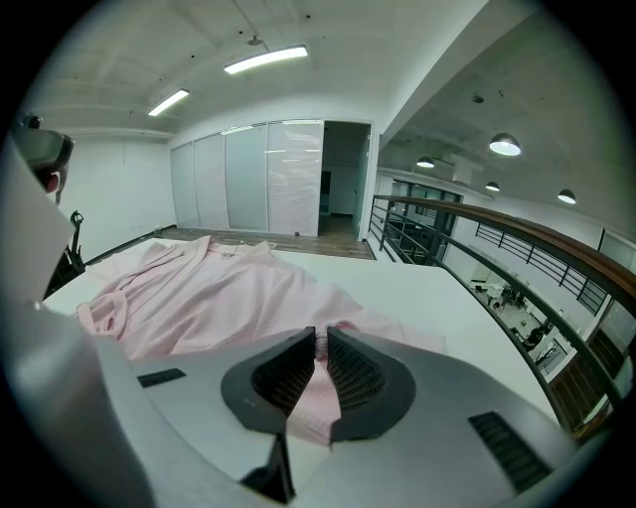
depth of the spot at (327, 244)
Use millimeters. About 2884 millimeters.
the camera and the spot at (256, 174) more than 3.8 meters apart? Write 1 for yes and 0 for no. 0
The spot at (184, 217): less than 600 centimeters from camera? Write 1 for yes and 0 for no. 1
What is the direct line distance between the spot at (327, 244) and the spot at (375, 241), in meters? About 0.959 meters apart.
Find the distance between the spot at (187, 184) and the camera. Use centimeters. Close to 307.5 centimeters.
